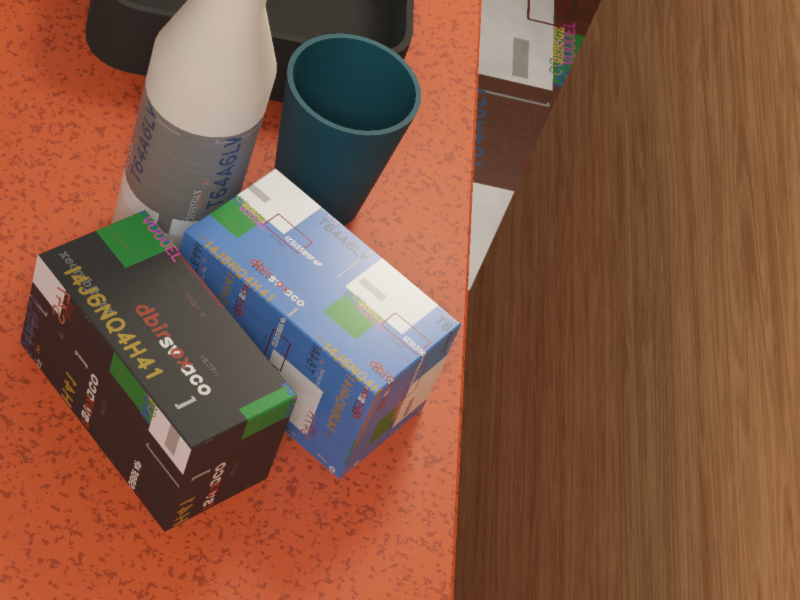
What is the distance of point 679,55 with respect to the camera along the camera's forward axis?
4.109 ft

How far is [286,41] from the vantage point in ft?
3.83

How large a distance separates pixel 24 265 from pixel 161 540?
6.82 inches

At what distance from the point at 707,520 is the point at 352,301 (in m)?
0.20

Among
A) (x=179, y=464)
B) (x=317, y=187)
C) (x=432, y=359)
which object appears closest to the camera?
(x=179, y=464)

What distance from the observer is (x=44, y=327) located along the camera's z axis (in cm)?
102.4

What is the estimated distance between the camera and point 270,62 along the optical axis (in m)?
1.01

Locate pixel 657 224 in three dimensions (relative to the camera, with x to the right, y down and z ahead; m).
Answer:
(0.149, -0.044, 1.223)

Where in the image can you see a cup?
(347, 99)

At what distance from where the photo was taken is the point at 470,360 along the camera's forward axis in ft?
5.47

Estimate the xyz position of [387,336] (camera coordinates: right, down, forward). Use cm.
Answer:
(-0.6, 1.8, 102.0)

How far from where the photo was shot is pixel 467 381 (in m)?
1.66

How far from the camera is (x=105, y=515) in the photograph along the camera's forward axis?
100.5 cm

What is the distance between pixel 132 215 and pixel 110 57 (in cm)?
18.2

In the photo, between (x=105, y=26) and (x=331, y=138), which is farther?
(x=105, y=26)

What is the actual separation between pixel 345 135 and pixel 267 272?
0.10 meters

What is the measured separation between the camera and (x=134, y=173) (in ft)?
3.47

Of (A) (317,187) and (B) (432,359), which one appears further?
(A) (317,187)
